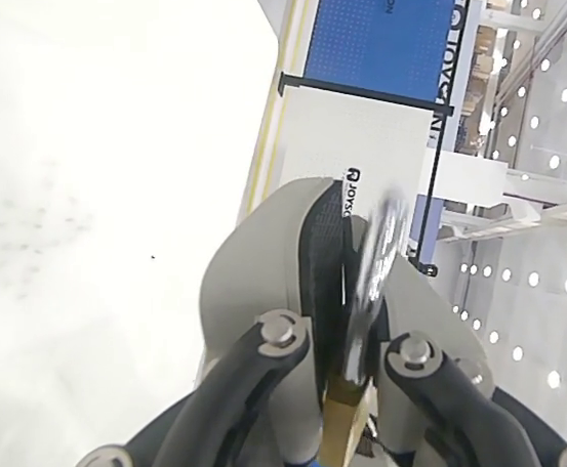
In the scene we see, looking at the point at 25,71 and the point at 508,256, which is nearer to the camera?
the point at 25,71

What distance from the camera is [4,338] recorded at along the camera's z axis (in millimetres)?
335

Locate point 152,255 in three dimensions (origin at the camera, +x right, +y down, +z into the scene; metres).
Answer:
(-0.132, 0.022, 0.524)

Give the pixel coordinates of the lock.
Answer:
[343,431]

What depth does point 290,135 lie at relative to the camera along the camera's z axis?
348.6cm

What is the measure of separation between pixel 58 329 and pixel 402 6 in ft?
11.385

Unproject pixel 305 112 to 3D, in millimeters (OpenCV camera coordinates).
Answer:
(153, -850, 3461)

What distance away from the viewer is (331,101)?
11.207ft

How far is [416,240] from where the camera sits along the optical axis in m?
3.308

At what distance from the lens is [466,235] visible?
10414mm

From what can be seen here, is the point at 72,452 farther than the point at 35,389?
Yes

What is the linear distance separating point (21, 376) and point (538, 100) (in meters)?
11.116

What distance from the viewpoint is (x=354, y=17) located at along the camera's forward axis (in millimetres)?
3371

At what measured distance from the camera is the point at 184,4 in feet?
1.445

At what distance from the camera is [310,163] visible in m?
3.455

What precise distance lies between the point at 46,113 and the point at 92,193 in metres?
0.082

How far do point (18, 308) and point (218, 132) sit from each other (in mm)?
328

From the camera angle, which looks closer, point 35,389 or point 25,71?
point 25,71
